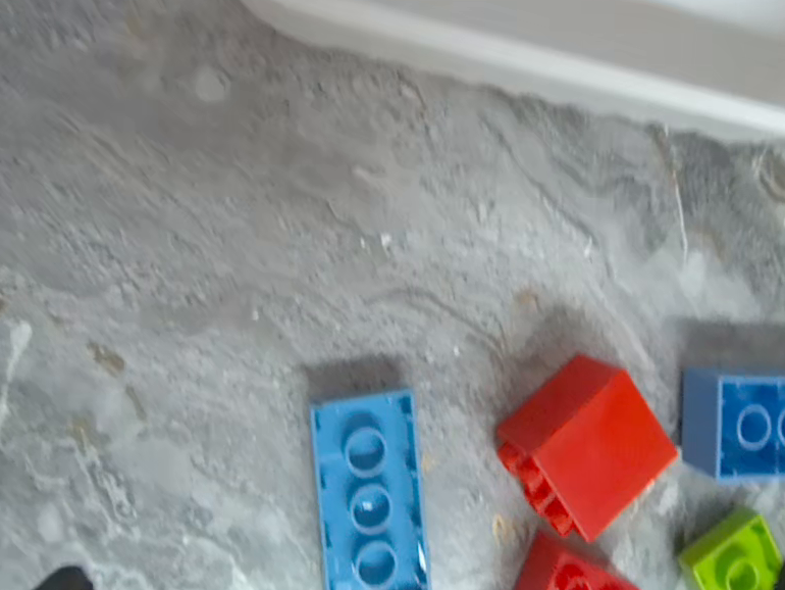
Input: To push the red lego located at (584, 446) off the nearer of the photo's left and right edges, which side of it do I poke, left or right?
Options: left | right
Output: left
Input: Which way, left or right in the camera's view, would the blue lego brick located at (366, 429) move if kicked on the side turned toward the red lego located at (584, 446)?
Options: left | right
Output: left
